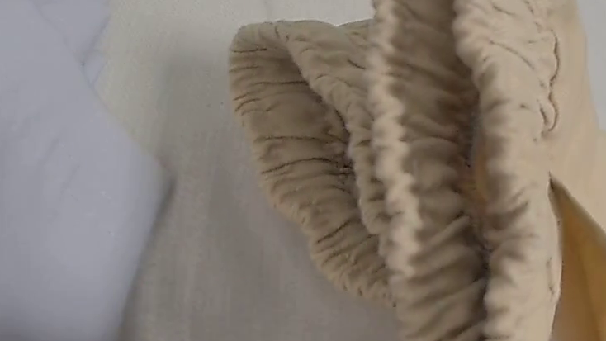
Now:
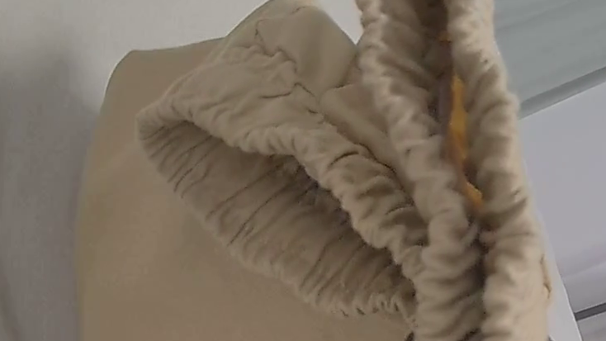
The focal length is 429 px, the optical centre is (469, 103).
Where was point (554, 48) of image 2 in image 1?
out of view
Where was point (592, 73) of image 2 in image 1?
out of view
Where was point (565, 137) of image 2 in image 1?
out of view
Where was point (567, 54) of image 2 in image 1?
out of view
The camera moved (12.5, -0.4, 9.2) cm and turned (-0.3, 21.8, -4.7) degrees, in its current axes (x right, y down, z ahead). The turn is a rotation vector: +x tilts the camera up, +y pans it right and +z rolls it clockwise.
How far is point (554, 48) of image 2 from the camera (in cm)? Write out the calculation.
In image 1: out of view, so can't triangulate
Estimated depth ~ 189.8 cm
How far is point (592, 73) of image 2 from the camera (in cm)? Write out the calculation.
In image 1: out of view, so can't triangulate
Estimated depth ~ 211.7 cm
